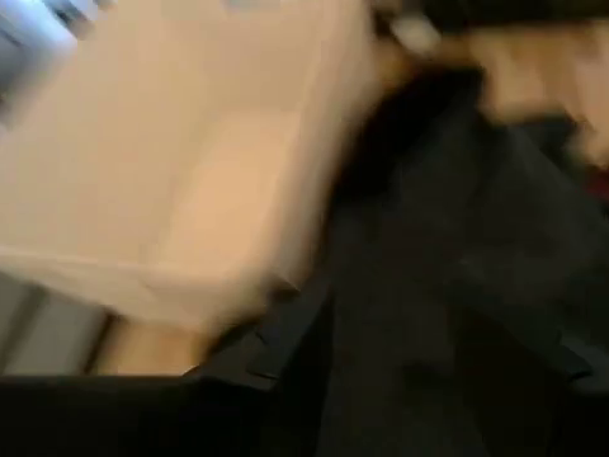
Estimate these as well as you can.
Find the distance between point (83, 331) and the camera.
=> roughly 53.2 cm
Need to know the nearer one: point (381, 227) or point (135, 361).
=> point (381, 227)
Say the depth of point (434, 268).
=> roughly 32.2 cm
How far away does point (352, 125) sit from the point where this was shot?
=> roughly 42.5 cm
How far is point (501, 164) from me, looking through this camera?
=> roughly 34.3 cm
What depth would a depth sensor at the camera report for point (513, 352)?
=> roughly 6.6 cm
